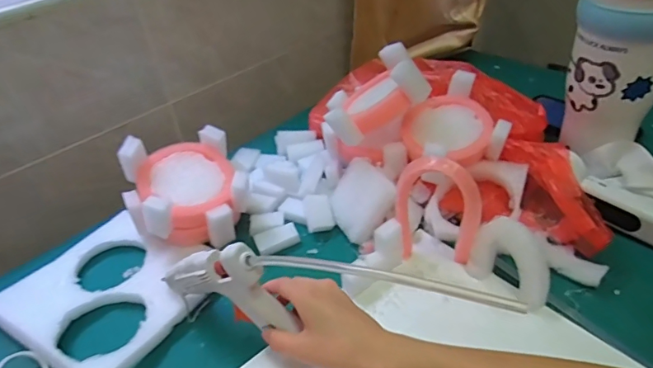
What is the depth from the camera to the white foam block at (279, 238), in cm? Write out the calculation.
Opposite edges: (256, 247), (297, 231)
True size across the view ~ 5.0 cm
Size in pixels = sqrt((297 - 256)**2 + (247 - 231)**2) = 44 px
Focal length ~ 480 px
Depth = focal length * true size / size in pixels = 480 * 5.0 / 44 = 54.5 cm
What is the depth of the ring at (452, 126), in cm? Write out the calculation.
Opposite edges: (401, 129), (492, 129)
True size across the view ~ 10.4 cm
Size in pixels = 492 - 401 = 91 px
Depth = focal length * true size / size in pixels = 480 * 10.4 / 91 = 54.9 cm
